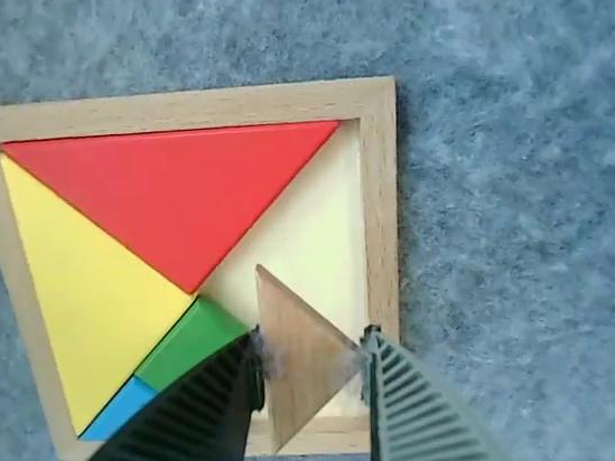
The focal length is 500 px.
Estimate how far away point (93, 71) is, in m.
0.14
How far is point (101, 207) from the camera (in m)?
0.15
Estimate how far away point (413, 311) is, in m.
0.16
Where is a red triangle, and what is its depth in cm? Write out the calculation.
Location: (171, 190)
Edge pixels: (170, 132), (180, 288)
Size in the image = sqrt((180 - 170)^2 + (288 - 132)^2) = 156 px
Actual size ≈ 4.7 cm
Distance = focal length * actual size / size in the image = 500 * 4.7 / 156 = 15.1 cm
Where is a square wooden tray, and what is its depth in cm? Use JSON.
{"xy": [379, 203], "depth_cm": 14.2}
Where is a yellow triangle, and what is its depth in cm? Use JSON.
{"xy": [82, 301], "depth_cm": 16.2}
